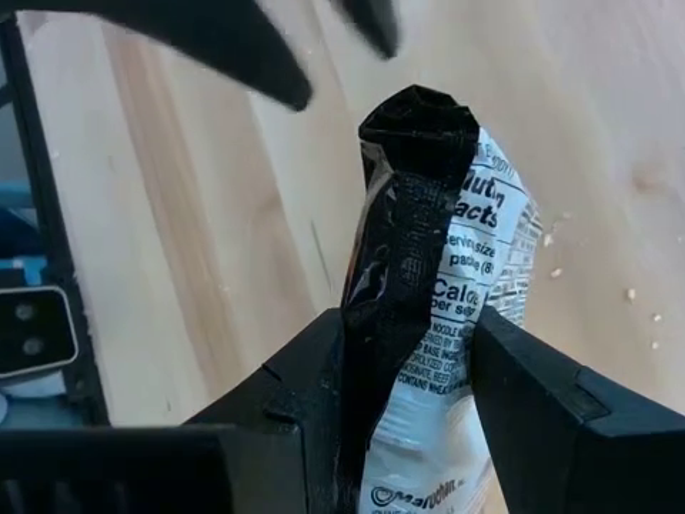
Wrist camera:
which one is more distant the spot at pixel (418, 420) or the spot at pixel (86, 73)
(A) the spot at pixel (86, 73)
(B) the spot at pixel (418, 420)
A
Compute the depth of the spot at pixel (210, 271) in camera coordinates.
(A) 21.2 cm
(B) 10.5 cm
A
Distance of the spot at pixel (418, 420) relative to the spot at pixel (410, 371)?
0.9 cm
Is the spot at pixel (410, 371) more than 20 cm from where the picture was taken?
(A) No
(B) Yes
A
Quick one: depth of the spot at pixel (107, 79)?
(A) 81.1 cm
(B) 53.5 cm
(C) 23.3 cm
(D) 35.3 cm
C
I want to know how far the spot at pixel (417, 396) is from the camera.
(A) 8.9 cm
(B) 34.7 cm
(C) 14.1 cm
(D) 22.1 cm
A
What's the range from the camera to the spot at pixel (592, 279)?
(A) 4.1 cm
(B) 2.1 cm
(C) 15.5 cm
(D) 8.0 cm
C
